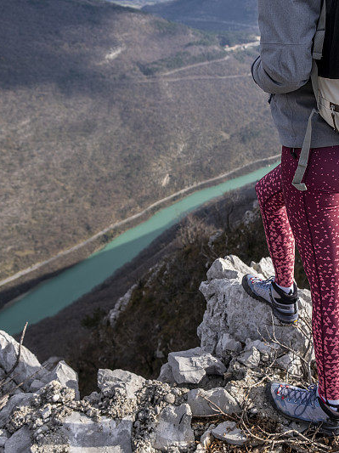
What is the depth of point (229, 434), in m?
3.04
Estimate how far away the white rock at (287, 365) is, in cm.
380.7
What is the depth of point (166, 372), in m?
4.46
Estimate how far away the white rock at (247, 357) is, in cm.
397.9
